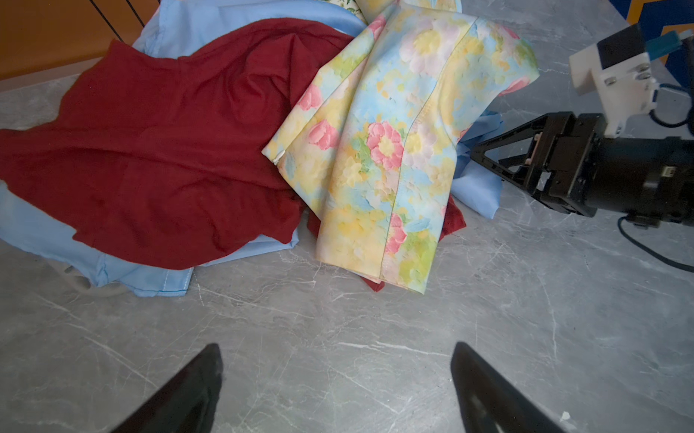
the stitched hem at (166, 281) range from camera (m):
0.248
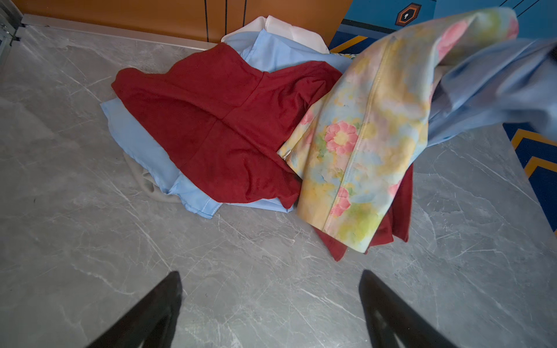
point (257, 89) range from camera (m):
0.300
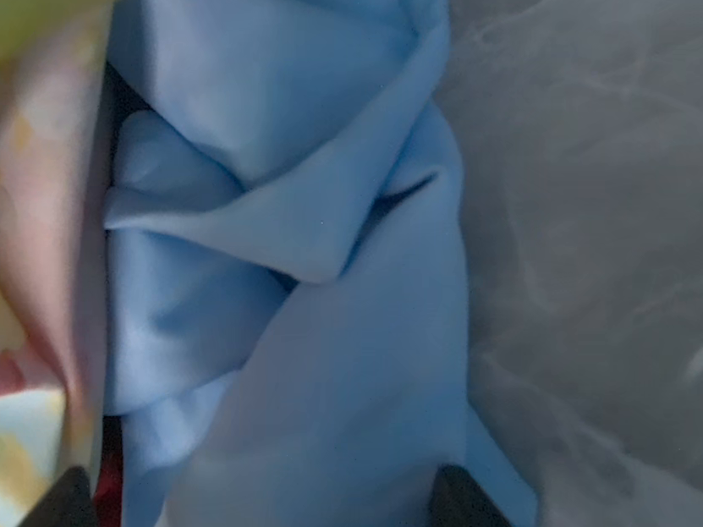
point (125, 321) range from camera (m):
0.116
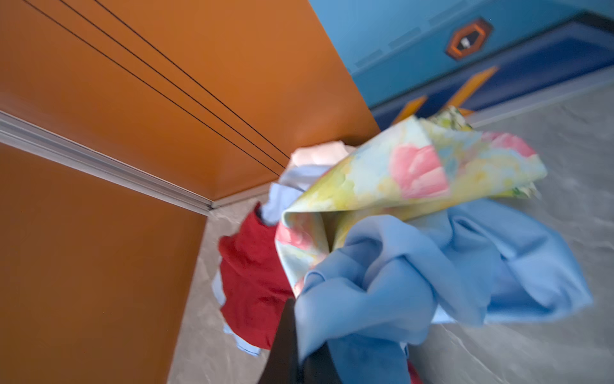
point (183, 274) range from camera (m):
0.663
